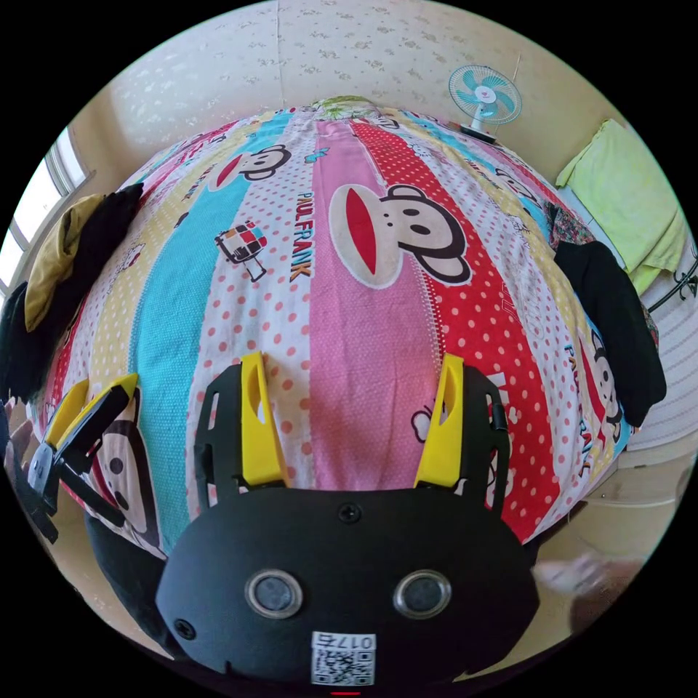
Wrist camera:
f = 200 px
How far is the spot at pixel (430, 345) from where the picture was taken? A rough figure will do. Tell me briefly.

Around 146mm.

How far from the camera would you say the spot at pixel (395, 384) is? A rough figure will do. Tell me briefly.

Close to 134mm.

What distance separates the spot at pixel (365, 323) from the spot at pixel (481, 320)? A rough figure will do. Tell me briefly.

105mm

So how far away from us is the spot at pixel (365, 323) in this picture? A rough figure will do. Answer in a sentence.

The camera is 150mm from the spot at pixel (365, 323).

